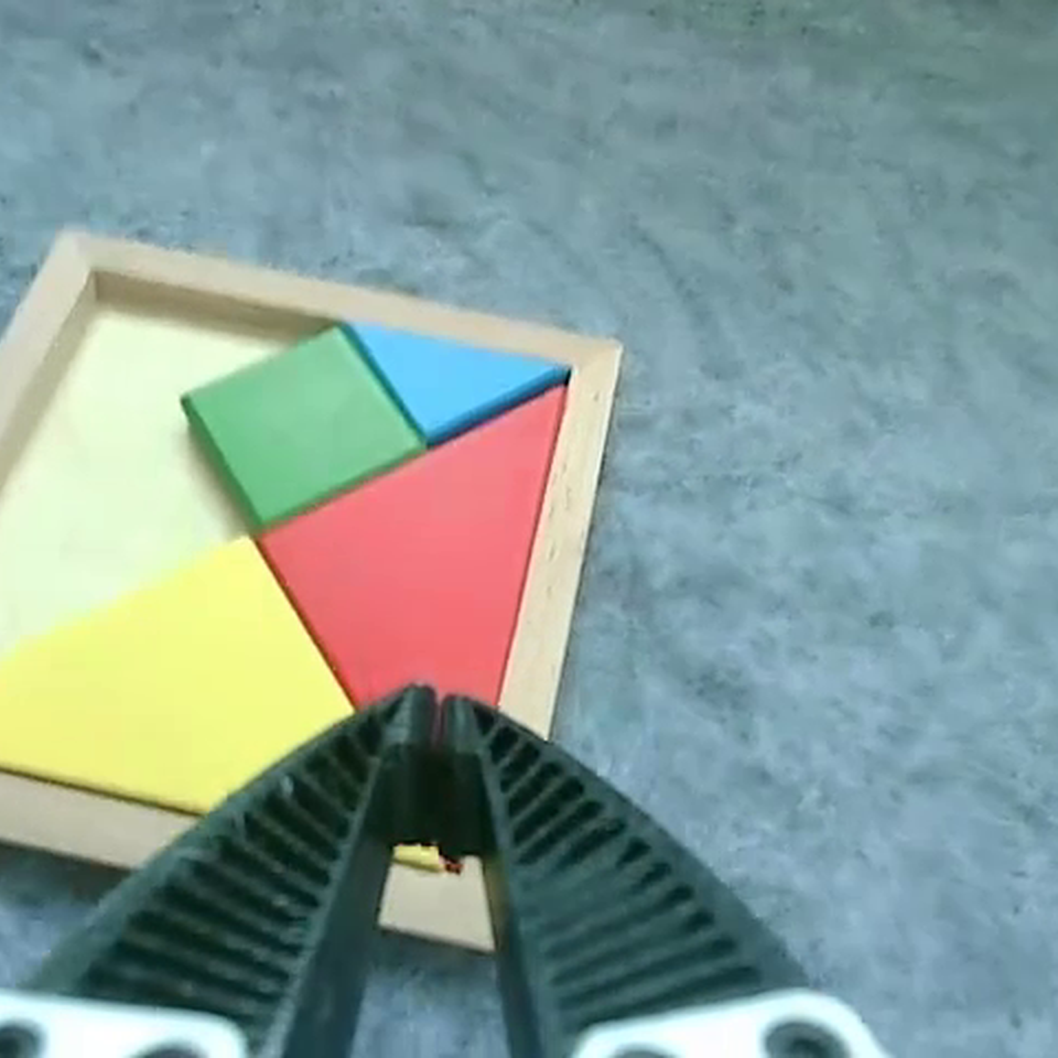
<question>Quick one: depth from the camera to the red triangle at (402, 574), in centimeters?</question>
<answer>17.6cm</answer>
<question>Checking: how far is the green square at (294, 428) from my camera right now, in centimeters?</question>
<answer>18.8cm</answer>
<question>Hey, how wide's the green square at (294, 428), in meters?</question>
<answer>0.035m</answer>
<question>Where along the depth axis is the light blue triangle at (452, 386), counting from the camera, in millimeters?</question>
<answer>196mm</answer>
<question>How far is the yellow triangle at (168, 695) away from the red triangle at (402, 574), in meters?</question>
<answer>0.044m</answer>
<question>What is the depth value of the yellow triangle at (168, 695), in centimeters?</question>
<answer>16.3cm</answer>
